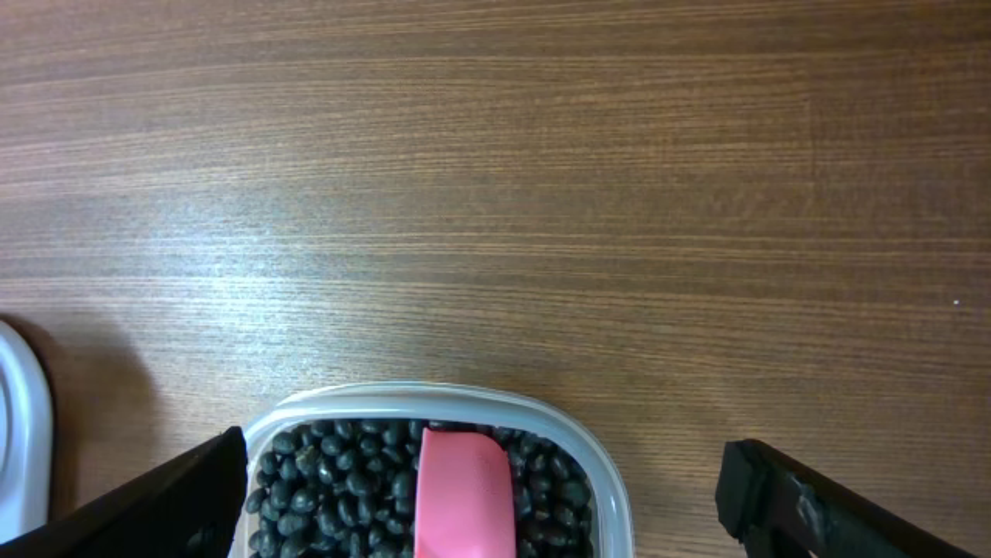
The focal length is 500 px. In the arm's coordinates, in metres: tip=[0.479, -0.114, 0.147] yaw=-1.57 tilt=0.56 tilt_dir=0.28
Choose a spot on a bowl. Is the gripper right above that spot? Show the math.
Bowl: pixel (383, 400)
Going straight down, the gripper lands at: (532, 401)
Offset right in the image ≈ -0.057 m
Offset up in the image ≈ -0.002 m
Image right, in the arm's axes = (cos(yaw), sin(yaw)) = (cos(-1.57), sin(-1.57)) = (0.001, -1.000)
Image up, in the arm's axes = (-sin(yaw), cos(yaw)) = (1.000, 0.001)
Move = offset right · image right + offset up · image up = -0.057 · (0.001, -1.000) + (-0.002) · (1.000, 0.001) = (-0.002, 0.057) m
Target = tip + move = (0.479, -0.114) + (-0.002, 0.057) = (0.477, -0.057) m
Length of the move = √((-0.002)² + 0.057²) = 0.057 m
Lined up (within 0.02 m)? 0.057 ≥ 0.02, so no
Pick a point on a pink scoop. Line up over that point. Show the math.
Pink scoop: pixel (466, 527)
Going straight down, the gripper lands at: (532, 401)
Offset right in the image ≈ -0.023 m
Offset up in the image ≈ -0.044 m
Image right, in the arm's axes = (cos(yaw), sin(yaw)) = (cos(-1.57), sin(-1.57)) = (0.001, -1.000)
Image up, in the arm's axes = (-sin(yaw), cos(yaw)) = (1.000, 0.001)
Move = offset right · image right + offset up · image up = -0.023 · (0.001, -1.000) + (-0.044) · (1.000, 0.001) = (-0.044, 0.023) m
Target = tip + move = (0.479, -0.114) + (-0.044, 0.023) = (0.435, -0.091) m
Length of the move = √((-0.044)² + 0.023²) = 0.050 m
Already lined up (within 0.02 m)? 0.050 ≥ 0.02, so no
